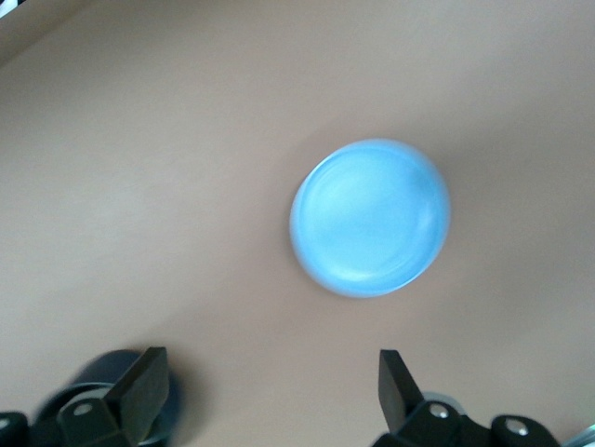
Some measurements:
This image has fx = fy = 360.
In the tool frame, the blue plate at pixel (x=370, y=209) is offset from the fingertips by 10.7cm right, 4.3cm up and 31.6cm forward.
